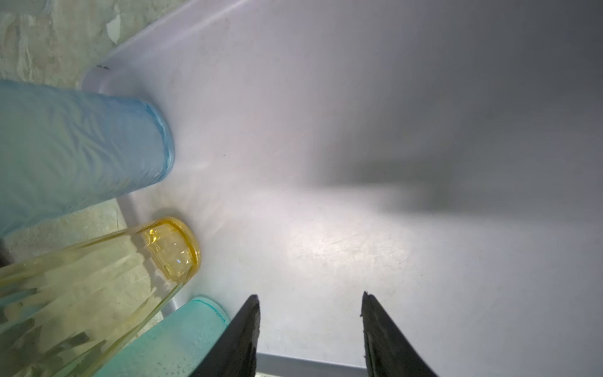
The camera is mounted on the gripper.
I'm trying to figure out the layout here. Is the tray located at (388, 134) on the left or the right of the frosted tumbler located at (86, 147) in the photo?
Right
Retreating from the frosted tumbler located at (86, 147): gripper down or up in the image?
Down
